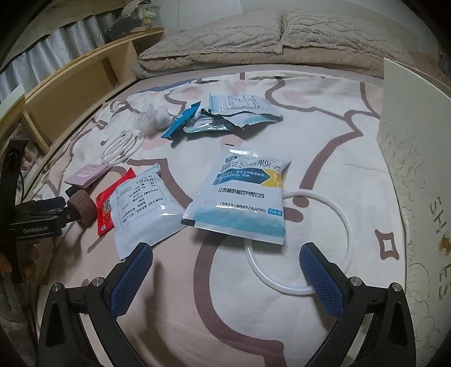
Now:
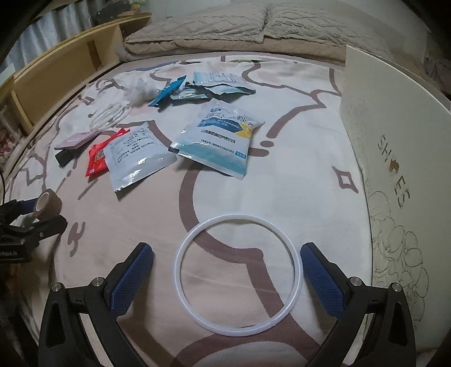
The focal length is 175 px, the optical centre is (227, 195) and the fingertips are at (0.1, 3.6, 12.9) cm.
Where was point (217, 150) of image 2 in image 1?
[243, 213]
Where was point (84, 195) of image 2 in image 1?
[93, 250]
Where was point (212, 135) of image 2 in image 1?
[233, 193]
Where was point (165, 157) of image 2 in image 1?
[178, 220]
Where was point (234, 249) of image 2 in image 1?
[253, 339]
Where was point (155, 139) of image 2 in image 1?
[165, 193]
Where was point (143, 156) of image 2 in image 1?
[150, 218]
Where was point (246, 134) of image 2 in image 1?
[276, 182]
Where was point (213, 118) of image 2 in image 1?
[230, 170]
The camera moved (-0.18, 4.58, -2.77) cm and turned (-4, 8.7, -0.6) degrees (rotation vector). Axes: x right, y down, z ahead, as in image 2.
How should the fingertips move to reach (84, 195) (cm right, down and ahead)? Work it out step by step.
Same point in image 1: (93, 250)
Lens distortion: too large to triangulate
Depth ≈ 14.7 cm
Right of the camera ≈ -16.0 cm
Down from the camera ≈ 0.1 cm
From the fingertips = (right, down, depth) − fingertips = (-16.0, 0.1, 14.7) − (0.1, 3.6, 12.9) = (-16.1, -3.5, 1.8) cm
If I closed now, would that point be between the fingertips? no
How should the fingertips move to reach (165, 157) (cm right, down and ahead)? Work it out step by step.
Same point in image 1: (178, 220)
Lens distortion: small
Without the rotation = (178, 220) rotated by (4, -8.7, 0.6) degrees = (148, 208)
Disparity in y = 208 − 157 = 51 px
Pixels from centre = 208 − 195 = 13 px
Depth = (focal length × move down − pixels from centre × move ahead) ÷ disparity = (175 × 4.58 − 13 × (-2.77)) ÷ 51 = (801.5 − (-36.01)) ÷ 51 = 837.51 ÷ 51 = 16.4 cm
Right of the camera ≈ -6.1 cm
Down from the camera ≈ -3.7 cm
From the fingertips = (right, down, depth) − fingertips = (-6.1, -3.7, 16.4) − (0.1, 3.6, 12.9) = (-6.2, -7.3, 3.5) cm
If I closed now, would that point be between the fingertips? no
